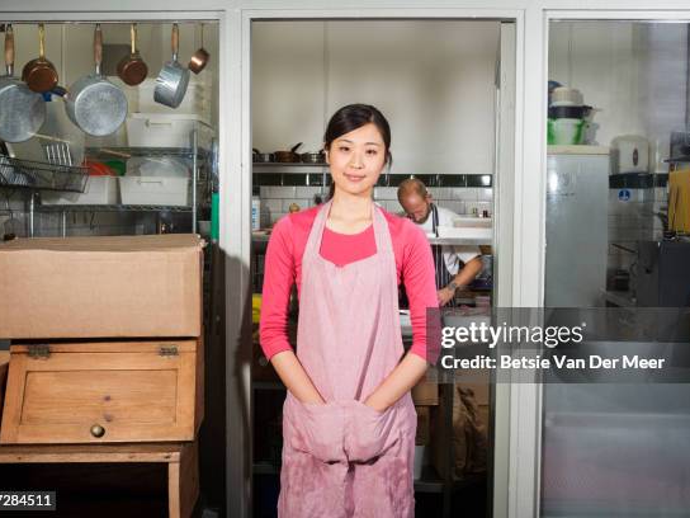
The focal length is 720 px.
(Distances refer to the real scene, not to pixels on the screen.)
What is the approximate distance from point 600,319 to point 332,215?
0.91 m

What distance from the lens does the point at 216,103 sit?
2.29m

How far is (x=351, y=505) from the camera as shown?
1957 millimetres

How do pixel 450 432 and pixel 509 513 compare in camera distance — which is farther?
pixel 450 432

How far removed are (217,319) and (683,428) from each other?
1501 mm

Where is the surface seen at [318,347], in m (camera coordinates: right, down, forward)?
(-0.07, 0.24, 1.96)

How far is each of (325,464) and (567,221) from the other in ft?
3.41

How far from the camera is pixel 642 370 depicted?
7.27 ft

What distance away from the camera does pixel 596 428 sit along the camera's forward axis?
7.41ft

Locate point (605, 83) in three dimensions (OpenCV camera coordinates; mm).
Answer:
(815, -550, 2227)

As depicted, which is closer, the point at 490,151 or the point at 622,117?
the point at 622,117

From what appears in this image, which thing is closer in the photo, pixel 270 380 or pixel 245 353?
pixel 245 353

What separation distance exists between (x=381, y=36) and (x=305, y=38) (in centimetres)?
53

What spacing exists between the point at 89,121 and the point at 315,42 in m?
2.87

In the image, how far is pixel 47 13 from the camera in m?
2.22

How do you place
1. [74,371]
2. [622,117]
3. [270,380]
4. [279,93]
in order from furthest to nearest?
[279,93], [270,380], [622,117], [74,371]

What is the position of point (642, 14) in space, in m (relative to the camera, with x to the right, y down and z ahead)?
(0.88, -0.73, 2.11)

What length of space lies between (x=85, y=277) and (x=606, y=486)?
1694mm

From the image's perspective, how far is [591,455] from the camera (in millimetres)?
2259

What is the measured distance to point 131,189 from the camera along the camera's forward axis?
2459mm

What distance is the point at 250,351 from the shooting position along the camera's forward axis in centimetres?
224

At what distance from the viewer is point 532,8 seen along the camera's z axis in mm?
2124

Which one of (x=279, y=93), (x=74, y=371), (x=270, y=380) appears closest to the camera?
(x=74, y=371)
